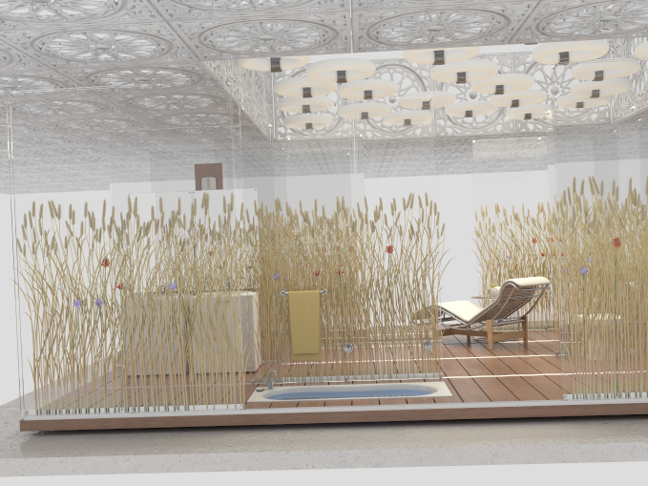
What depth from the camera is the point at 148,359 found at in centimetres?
668

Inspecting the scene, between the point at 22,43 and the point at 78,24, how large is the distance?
2.23 feet

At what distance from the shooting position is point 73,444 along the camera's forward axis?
6.41 meters

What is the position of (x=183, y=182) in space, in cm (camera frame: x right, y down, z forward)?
(-111, -47, 666)

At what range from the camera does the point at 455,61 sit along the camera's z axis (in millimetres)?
8251

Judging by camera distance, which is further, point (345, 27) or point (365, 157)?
point (365, 157)

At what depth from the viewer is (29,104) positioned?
671 centimetres

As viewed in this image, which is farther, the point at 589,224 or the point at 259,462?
the point at 589,224

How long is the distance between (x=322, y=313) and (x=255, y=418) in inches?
59.4

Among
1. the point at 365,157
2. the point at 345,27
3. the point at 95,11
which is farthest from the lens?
the point at 365,157

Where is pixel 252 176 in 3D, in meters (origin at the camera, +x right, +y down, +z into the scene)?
(-0.67, -0.62, 7.90)

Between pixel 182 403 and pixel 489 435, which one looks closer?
pixel 489 435

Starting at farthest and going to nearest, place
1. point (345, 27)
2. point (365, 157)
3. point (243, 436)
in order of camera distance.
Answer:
point (365, 157) > point (243, 436) > point (345, 27)

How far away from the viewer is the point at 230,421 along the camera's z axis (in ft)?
21.9

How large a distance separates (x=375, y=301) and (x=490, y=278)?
409 cm

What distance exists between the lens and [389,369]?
7854 mm

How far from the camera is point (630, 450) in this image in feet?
19.2

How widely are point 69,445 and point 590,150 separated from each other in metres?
4.58

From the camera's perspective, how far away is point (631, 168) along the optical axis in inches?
257

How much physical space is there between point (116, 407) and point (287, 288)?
1981 millimetres

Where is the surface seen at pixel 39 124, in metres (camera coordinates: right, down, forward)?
(-2.27, -0.94, 6.71)

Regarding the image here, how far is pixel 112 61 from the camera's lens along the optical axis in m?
6.68

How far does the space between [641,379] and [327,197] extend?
3.12m
